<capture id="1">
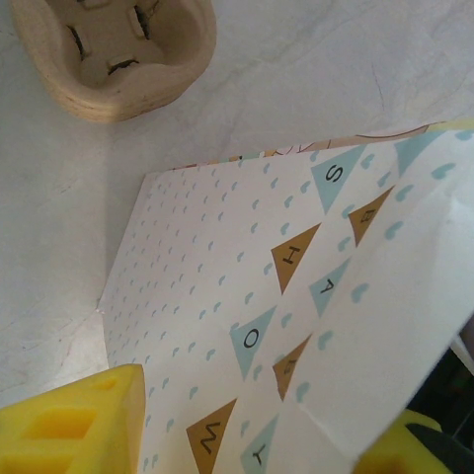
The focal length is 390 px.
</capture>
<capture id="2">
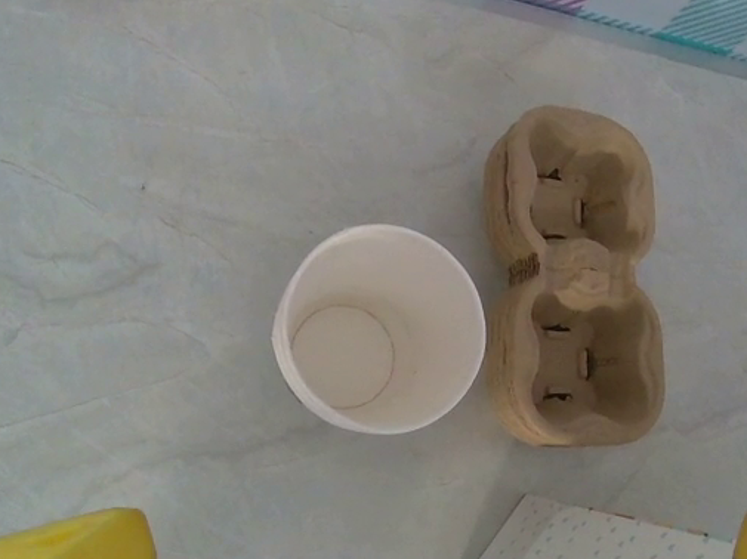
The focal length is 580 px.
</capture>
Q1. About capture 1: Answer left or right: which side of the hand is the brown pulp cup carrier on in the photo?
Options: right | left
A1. left

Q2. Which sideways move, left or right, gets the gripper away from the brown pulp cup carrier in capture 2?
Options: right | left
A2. left

